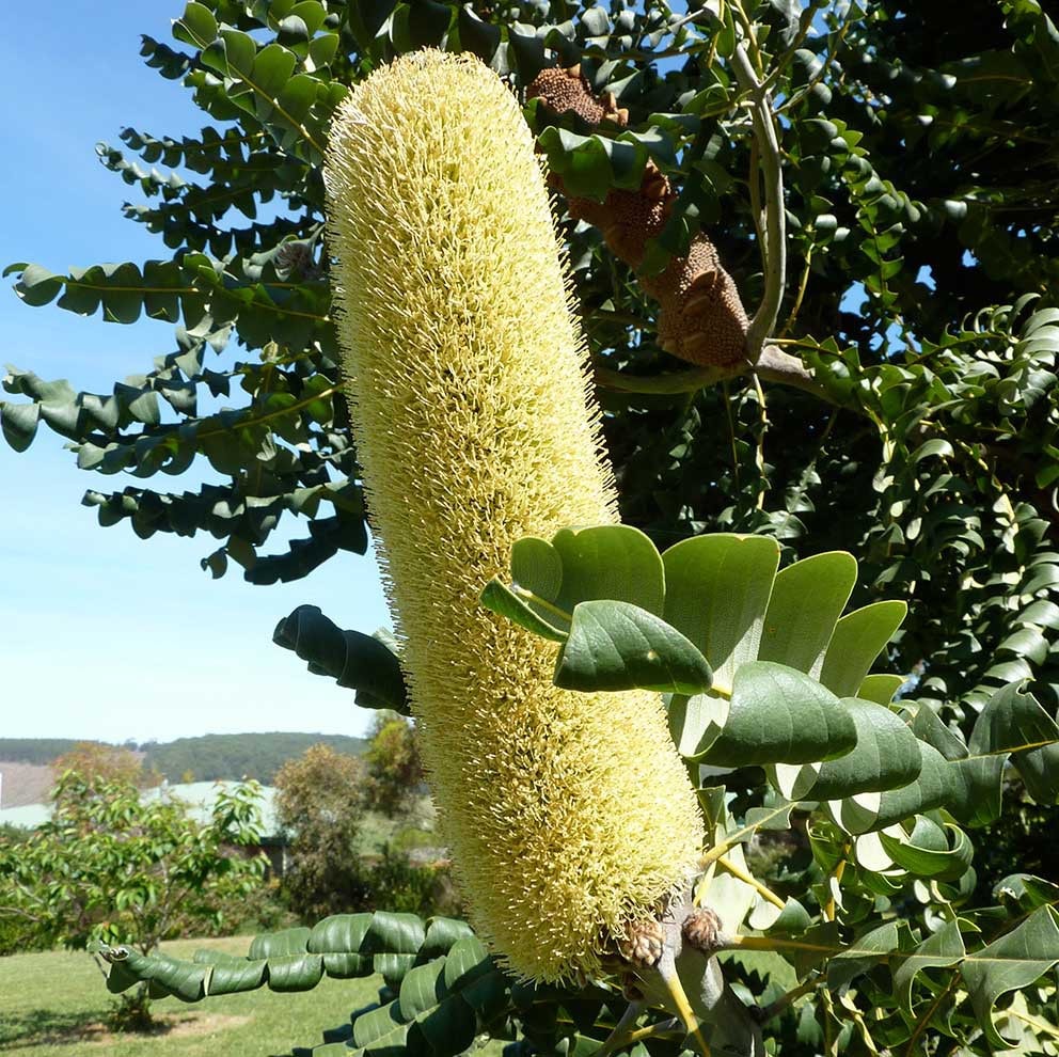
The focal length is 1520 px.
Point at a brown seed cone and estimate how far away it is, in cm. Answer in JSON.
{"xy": [643, 218], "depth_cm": 69.8}
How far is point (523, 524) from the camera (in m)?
0.517
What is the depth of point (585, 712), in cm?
50.8
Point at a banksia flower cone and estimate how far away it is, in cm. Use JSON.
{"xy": [485, 488], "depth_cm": 51.7}
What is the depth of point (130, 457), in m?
0.665
